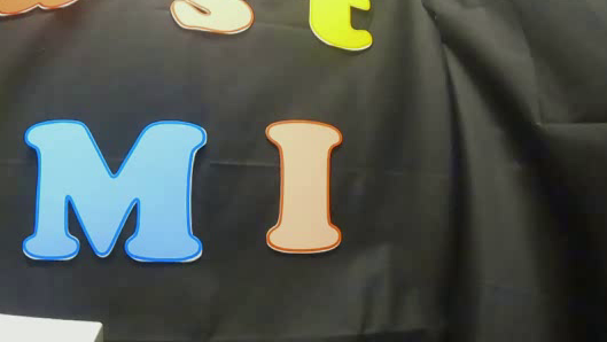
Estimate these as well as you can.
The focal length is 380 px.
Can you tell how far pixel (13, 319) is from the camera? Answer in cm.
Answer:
About 39.5 cm.
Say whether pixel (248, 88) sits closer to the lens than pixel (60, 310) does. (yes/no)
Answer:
No.
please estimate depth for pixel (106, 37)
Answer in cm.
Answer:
About 64.0 cm.
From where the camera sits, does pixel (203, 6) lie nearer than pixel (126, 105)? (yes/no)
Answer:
No.
